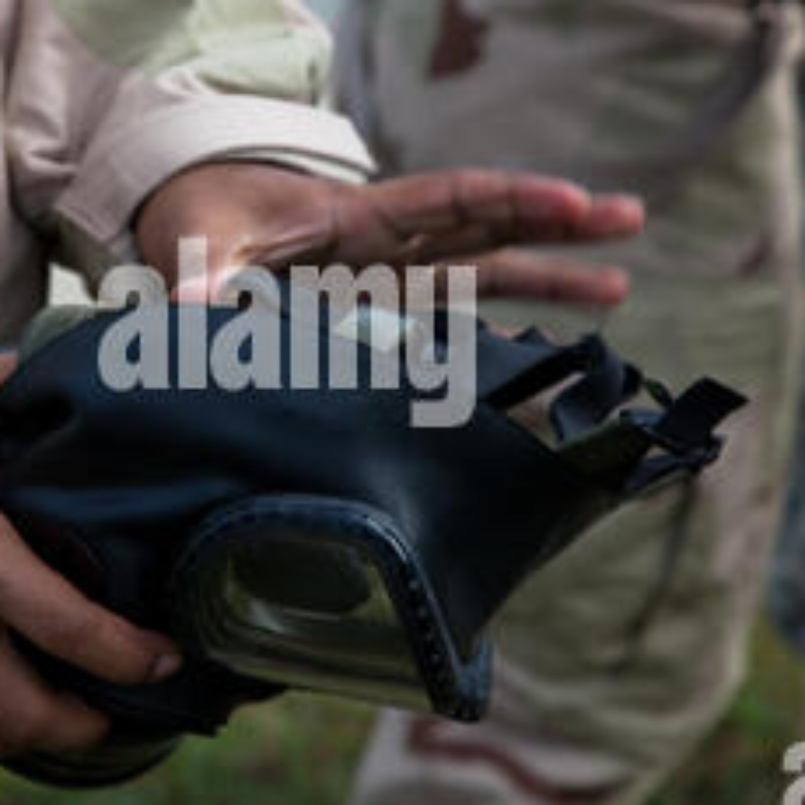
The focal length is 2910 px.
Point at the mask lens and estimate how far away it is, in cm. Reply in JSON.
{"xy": [302, 607], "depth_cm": 118.2}
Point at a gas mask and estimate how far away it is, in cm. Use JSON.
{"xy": [309, 498], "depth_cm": 116.4}
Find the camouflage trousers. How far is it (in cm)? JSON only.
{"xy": [687, 316], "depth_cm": 207.1}
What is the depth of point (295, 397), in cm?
117.4
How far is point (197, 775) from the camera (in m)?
2.577
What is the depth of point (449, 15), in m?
2.058
